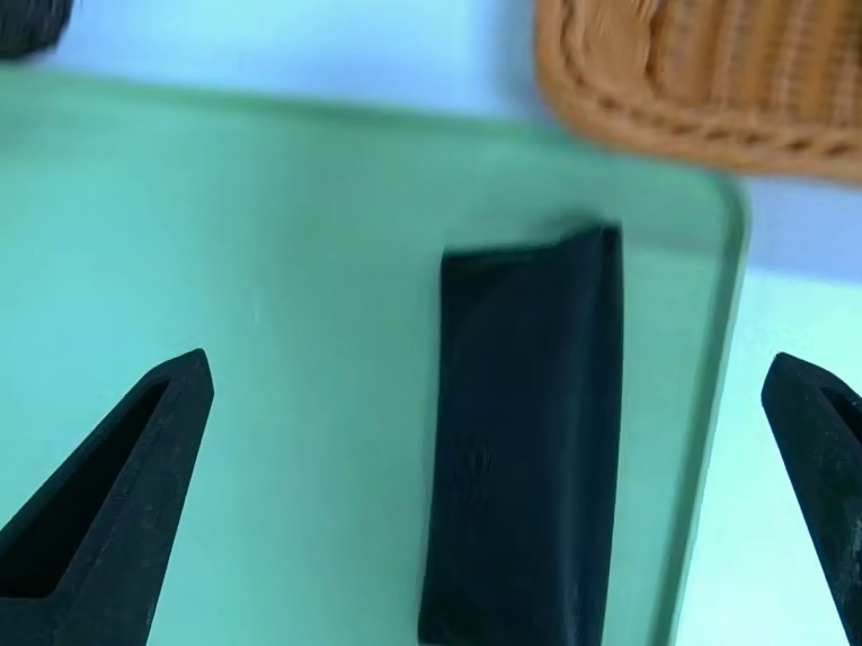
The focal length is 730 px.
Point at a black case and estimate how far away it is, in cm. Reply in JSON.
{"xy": [529, 418], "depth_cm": 26.5}
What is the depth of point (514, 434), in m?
0.27
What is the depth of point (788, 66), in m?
0.29
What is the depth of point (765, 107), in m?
0.29
